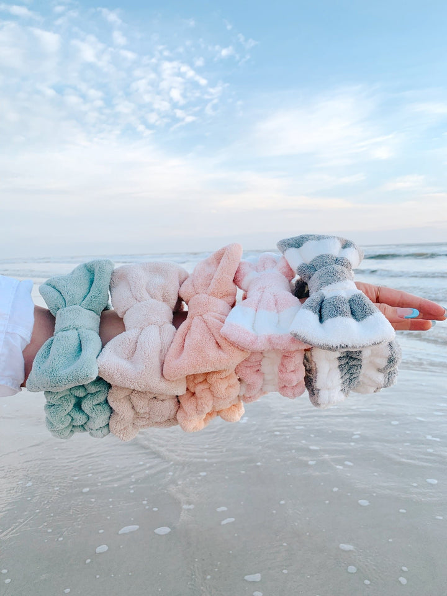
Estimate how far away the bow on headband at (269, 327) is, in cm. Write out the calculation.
Edge pixels: (266, 253), (287, 397)
Actual size ≈ 14.0 cm
Size in the image = √((287 - 266)² + (397 - 253)²) = 146 px
Focal length ≈ 440 px
Distance from the camera = focal length · actual size / size in the image = 440 · 14.0 / 146 = 42.2 cm
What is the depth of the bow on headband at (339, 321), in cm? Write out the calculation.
Edge pixels: (300, 235), (345, 399)
Actual size ≈ 15.5 cm
Size in the image = √((345 - 300)² + (399 - 235)²) = 170 px
Distance from the camera = focal length · actual size / size in the image = 440 · 15.5 / 170 = 40.1 cm
